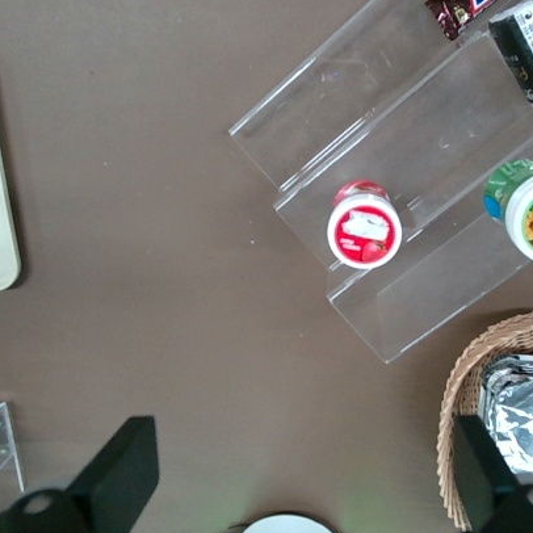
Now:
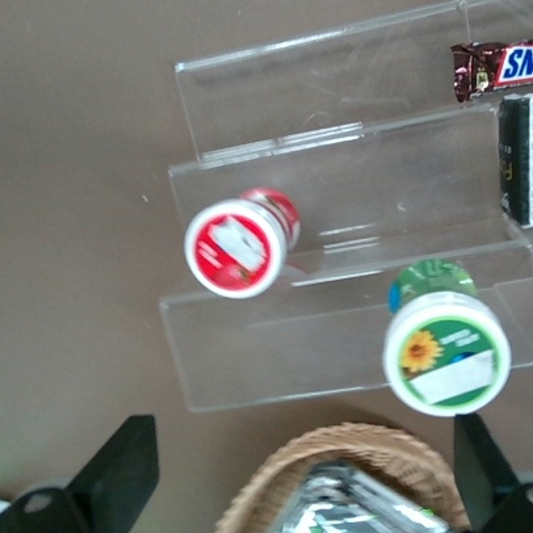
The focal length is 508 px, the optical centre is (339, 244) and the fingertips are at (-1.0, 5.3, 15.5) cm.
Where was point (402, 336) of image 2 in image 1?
[520, 221]
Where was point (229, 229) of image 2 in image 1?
[354, 219]
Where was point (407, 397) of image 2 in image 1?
out of view
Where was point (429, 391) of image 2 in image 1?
out of view
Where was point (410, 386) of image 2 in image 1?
out of view
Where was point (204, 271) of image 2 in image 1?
[352, 258]
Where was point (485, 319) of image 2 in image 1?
out of view
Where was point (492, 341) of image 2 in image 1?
out of view
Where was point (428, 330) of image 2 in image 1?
out of view
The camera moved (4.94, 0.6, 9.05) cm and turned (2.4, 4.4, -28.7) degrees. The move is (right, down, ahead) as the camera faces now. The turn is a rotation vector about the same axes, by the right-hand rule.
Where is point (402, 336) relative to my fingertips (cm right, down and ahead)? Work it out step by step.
Same point in image 1: (520, 221)
Lens distortion: small
With the camera's turn undone = (520, 221) rotated by (-2.4, -4.4, 28.7) degrees = (463, 320)
Disparity in x = 463 - 402 = 61 px
Pixels from centre = 463 - 339 = 124 px
Depth = (focal length × move right - pixels from centre × move ahead) / disparity = (508 × 4.94 - 124 × 9.05) / 61 = (2509.52 - 1122.2) / 61 = 1387.32 / 61 = 22.7 cm
Right of the camera = (x - centre x) × depth / focal length = (402 - 339) × 22.7 / 508 = 2.8 cm
Down from the camera = (y - centre y) × depth / focal length = (336 - 244) × 22.7 / 508 = 4.1 cm
Offset = (right, down, depth) - fingertips = (2.8, 4.1, 22.7) - (-1.0, 5.3, 15.5) = (3.8, -1.2, 7.2) cm
If I closed now, would that point be between the fingertips? no
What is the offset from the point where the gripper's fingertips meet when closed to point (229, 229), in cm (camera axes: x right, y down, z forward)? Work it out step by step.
Same point in image 1: (354, 219)
Lens distortion: small
With the camera's turn undone = (354, 219) rotated by (-2.4, -4.4, 28.7) degrees = (322, 240)
Disparity in x = 322 - 229 = 93 px
Pixels from centre = 322 - 339 = -17 px
Depth = (focal length × move right - pixels from centre × move ahead) / disparity = (508 × 4.94 - (-17) × 9.05) / 93 = (2509.52 - (-153.85)) / 93 = 2663.37 / 93 = 28.6 cm
Right of the camera = (x - centre x) × depth / focal length = (229 - 339) × 28.6 / 508 = -6.2 cm
Down from the camera = (y - centre y) × depth / focal length = (229 - 244) × 28.6 / 508 = -0.8 cm
Offset = (right, down, depth) - fingertips = (-6.2, -0.8, 28.6) - (-1.0, 5.3, 15.5) = (-5.2, -6.1, 13.1) cm
If I closed now, would that point be between the fingertips? no
